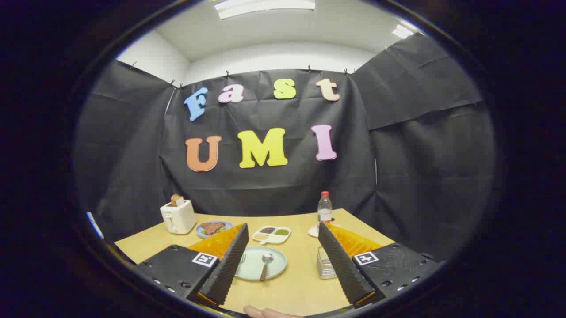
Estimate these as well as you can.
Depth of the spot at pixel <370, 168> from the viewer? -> In this image, the depth of the spot at pixel <370, 168> is roughly 1010 millimeters.
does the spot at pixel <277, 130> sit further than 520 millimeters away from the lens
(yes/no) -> Yes.
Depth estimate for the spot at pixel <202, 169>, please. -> The spot at pixel <202, 169> appears at a camera distance of 954 millimeters.
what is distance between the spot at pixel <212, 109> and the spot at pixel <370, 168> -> The spot at pixel <212, 109> and the spot at pixel <370, 168> are 1436 millimeters apart.
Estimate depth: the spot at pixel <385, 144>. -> The range from the camera to the spot at pixel <385, 144> is 904 millimeters.
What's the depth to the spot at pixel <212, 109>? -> The camera sees the spot at pixel <212, 109> at a depth of 1022 millimeters.
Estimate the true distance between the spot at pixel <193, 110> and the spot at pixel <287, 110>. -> The estimated distance from the spot at pixel <287, 110> to the spot at pixel <193, 110> is 852 millimeters.
